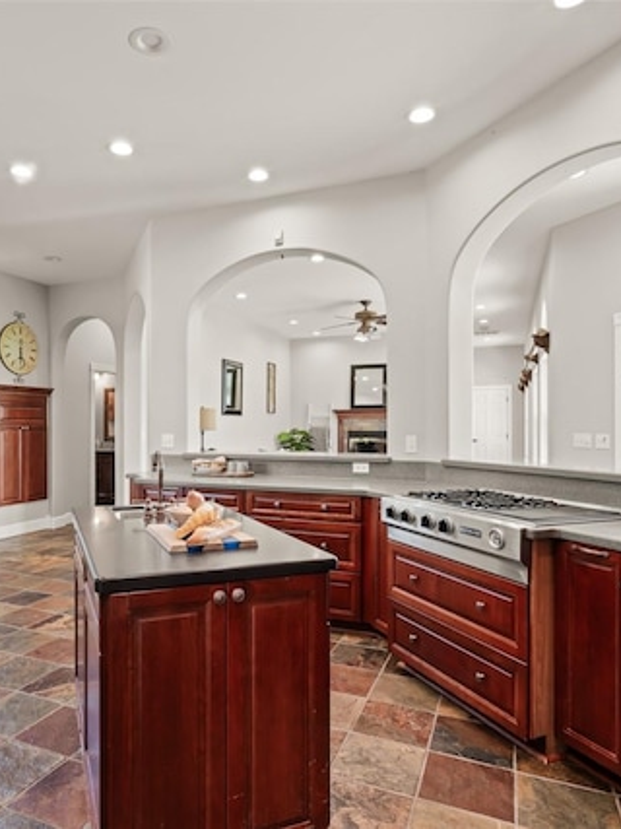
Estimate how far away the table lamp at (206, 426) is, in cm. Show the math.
Edges: (205, 406), (204, 452)
Actual size ~ 38.1 cm
Apparent size = sqrt((205 - 204)**2 + (452 - 406)**2) = 46 px
Focal length ~ 560 px
Depth = focal length * actual size / apparent size = 560 * 38.1 / 46 = 463.8 cm
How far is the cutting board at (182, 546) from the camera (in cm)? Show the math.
Edges: (148, 534), (257, 544)
Actual size ~ 35.9 cm
Apparent size = sqrt((257 - 148)**2 + (544 - 534)**2) = 109 px
Depth = focal length * actual size / apparent size = 560 * 35.9 / 109 = 184.4 cm
